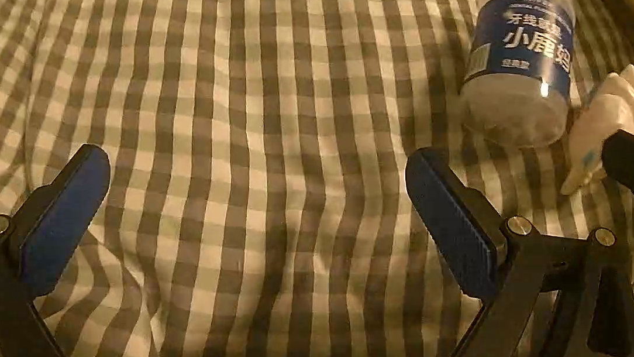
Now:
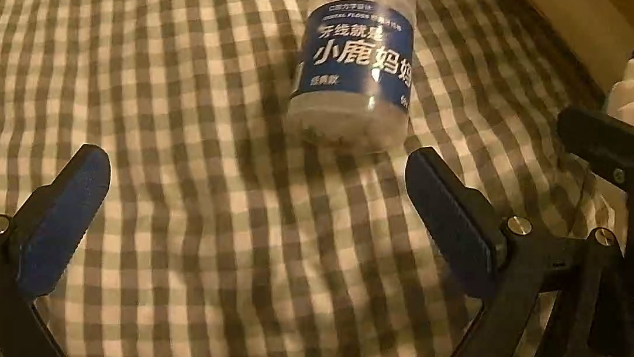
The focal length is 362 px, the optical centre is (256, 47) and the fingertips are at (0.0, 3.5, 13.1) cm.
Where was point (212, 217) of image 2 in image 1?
[379, 197]
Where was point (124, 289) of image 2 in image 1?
[266, 275]
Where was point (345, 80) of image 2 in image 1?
[534, 68]
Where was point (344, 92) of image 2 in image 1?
[533, 78]
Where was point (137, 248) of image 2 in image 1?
[286, 227]
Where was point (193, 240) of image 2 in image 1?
[351, 220]
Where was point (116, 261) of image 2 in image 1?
[260, 242]
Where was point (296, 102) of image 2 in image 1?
[479, 82]
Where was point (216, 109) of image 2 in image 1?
[384, 81]
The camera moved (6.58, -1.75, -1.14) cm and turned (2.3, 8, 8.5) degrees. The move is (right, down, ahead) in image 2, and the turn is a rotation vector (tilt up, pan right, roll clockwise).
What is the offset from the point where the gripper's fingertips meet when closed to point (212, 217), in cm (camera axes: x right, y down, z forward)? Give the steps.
Match in image 1: (379, 197)
Lens distortion: too large to triangulate
Estimated depth ≈ 16.7 cm
Right of the camera ≈ -2.2 cm
Down from the camera ≈ 8.6 cm
Offset = (right, down, depth) − fingertips = (-2.2, 8.6, 16.7) − (0.0, 3.5, 13.1) = (-2.2, 5.1, 3.6) cm
Is that point where the fingertips would close? no
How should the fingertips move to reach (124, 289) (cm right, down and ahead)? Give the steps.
Match in image 1: (266, 275)
Lens distortion: too large to triangulate
Estimated depth ≈ 13.8 cm
Right of the camera ≈ -6.5 cm
Down from the camera ≈ 11.8 cm
Offset = (right, down, depth) − fingertips = (-6.5, 11.8, 13.8) − (0.0, 3.5, 13.1) = (-6.5, 8.3, 0.7) cm
Is that point where the fingertips would close? no
